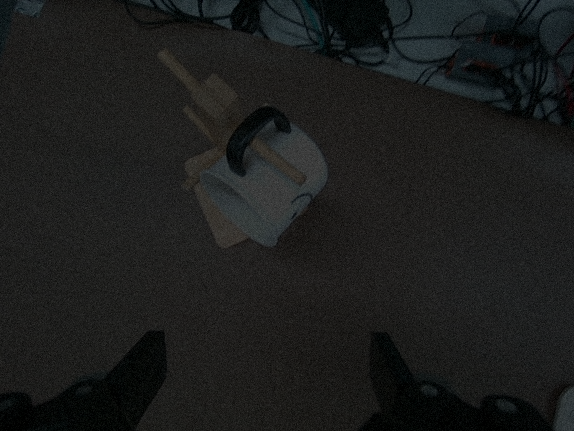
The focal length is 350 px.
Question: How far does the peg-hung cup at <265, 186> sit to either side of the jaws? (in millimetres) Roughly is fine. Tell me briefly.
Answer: About 10 millimeters to the left.

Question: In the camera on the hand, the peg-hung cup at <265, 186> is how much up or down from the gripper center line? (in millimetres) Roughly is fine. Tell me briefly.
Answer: Roughly 78 millimeters up.

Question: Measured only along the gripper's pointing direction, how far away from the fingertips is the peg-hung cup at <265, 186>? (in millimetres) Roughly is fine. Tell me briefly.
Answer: 132 millimeters in the pointing direction.

